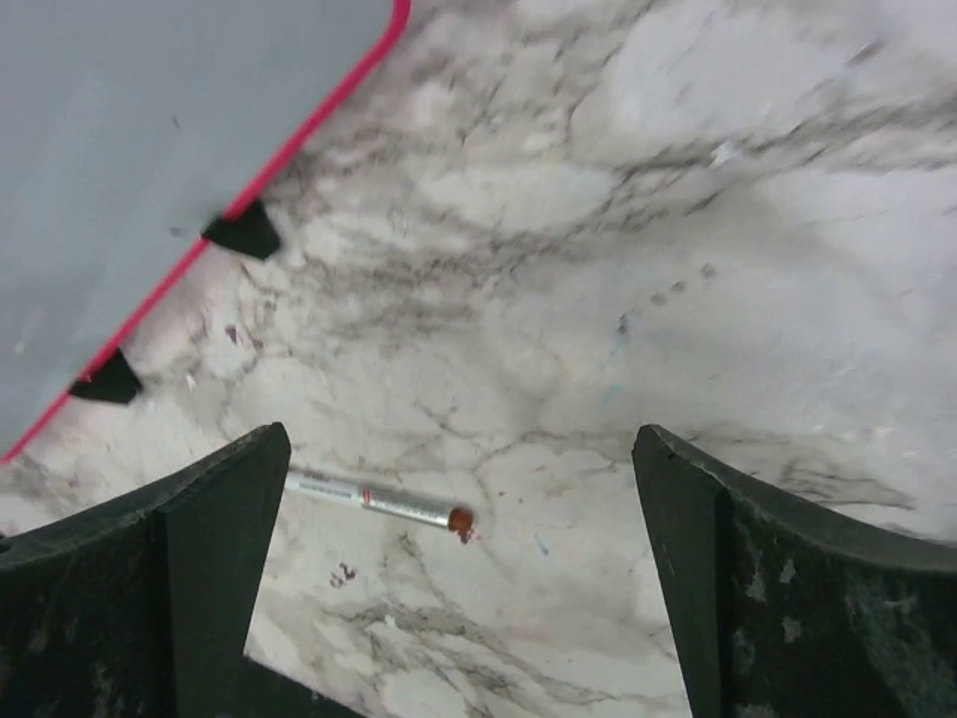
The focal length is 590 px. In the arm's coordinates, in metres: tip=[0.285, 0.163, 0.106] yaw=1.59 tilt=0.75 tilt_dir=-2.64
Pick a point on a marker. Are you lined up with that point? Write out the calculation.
Marker: pixel (450, 516)
Spot straight below the gripper: (561, 366)
Error right in the picture ~ -0.049 m
Error up in the picture ~ -0.071 m
Picture right, in the arm's axes = (cos(yaw), sin(yaw)) = (cos(1.59), sin(1.59)) = (-0.019, 1.000)
Picture up, in the arm's axes = (-sin(yaw), cos(yaw)) = (-1.000, -0.019)
Move = error right * picture right + error up * picture up = -0.049 * (-0.019, 1.000) + (-0.071) * (-1.000, -0.019) = (0.072, -0.048) m
New position = tip + move = (0.285, 0.163) + (0.072, -0.048) = (0.357, 0.115) m
Distance to move = sqrt(0.072**2 + (-0.048)**2) = 0.087 m
Lined up (within 0.02 m)? 0.087 >= 0.02, so no
